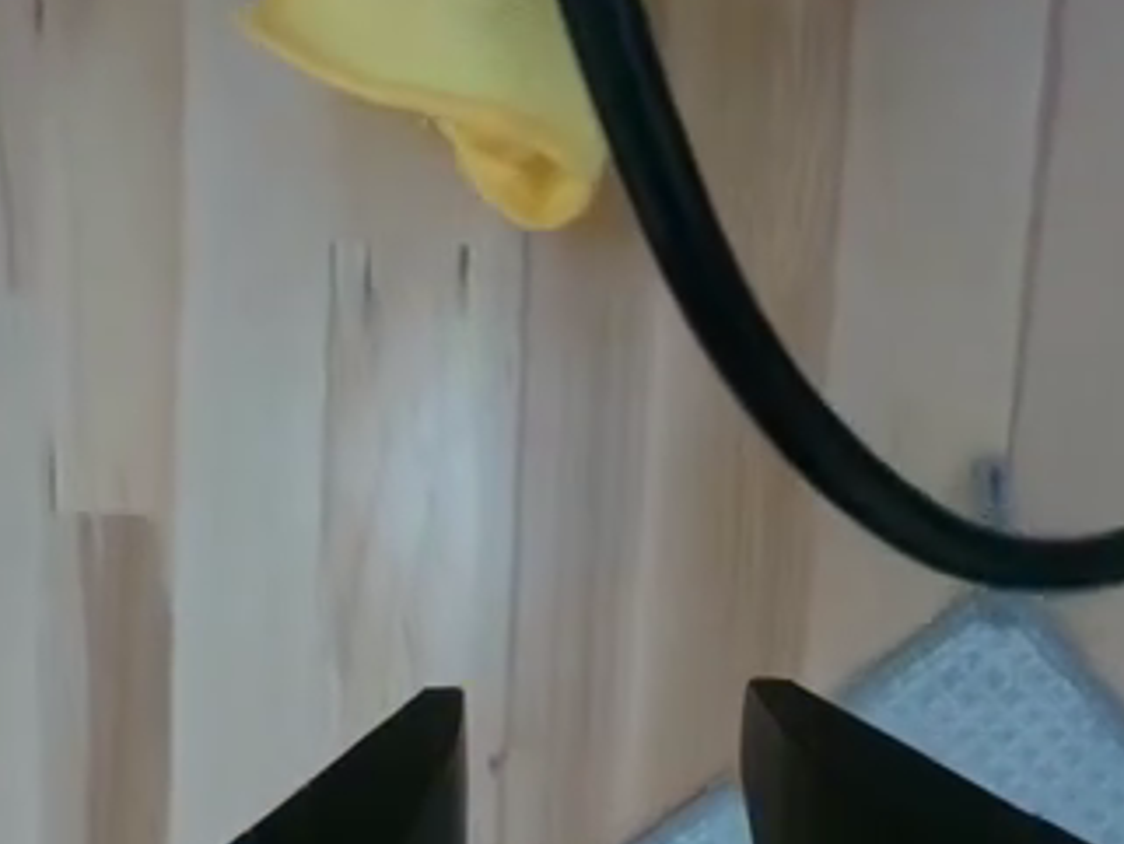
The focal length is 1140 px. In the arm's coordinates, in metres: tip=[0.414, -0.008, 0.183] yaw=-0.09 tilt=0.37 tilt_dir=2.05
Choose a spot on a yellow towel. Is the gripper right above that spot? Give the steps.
Yellow towel: at (407, 12)
Going straight down, the gripper lands at: (689, 582)
Error right in the picture: about -0.061 m
Error up in the picture: about 0.135 m
Picture right, in the arm's axes = (cos(yaw), sin(yaw)) = (cos(-0.09), sin(-0.09)) = (0.996, -0.090)
Picture up, in the arm's axes = (-sin(yaw), cos(yaw)) = (0.090, 0.996)
Move = error right * picture right + error up * picture up = -0.061 * (0.996, -0.090) + 0.135 * (0.090, 0.996) = (-0.049, 0.140) m
New position = tip + move = (0.414, -0.008) + (-0.049, 0.140) = (0.365, 0.132) m
Distance to move = sqrt((-0.049)^2 + 0.140^2) = 0.148 m
Lined up (within 0.02 m)? 0.148 >= 0.02, so no
